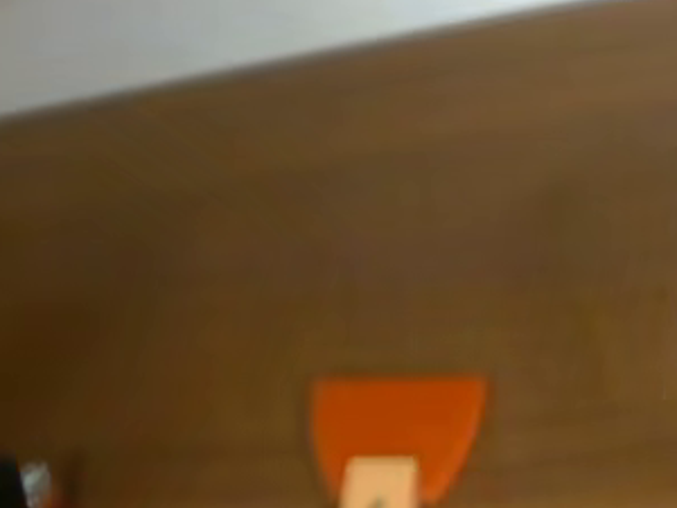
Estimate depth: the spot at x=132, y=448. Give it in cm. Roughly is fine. 43
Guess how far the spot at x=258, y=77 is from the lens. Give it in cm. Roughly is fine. 66
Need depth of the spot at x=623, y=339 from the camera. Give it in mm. 385
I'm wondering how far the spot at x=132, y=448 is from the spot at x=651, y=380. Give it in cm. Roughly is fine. 29
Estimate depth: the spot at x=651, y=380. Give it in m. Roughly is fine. 0.37
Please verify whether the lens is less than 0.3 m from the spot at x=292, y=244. No
